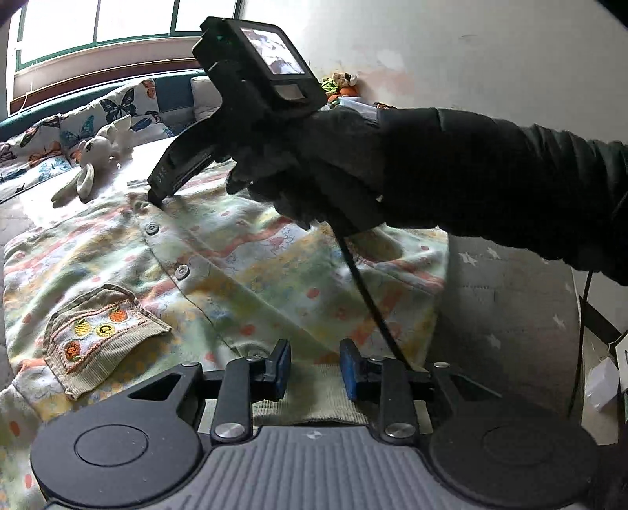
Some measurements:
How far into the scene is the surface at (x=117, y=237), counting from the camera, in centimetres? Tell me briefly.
The depth of the surface at (x=117, y=237) is 22.3 cm.
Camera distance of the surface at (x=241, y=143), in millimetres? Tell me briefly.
The surface at (x=241, y=143) has a depth from the camera of 173 mm.
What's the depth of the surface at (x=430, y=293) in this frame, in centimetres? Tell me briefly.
Seen from the camera, the surface at (x=430, y=293) lies at a depth of 23.2 cm.
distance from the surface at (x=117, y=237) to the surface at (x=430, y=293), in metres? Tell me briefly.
The surface at (x=430, y=293) lies at a distance from the surface at (x=117, y=237) of about 0.284 m.
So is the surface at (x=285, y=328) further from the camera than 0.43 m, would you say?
No
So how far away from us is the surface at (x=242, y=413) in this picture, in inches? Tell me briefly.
The surface at (x=242, y=413) is at a depth of 2.7 in.
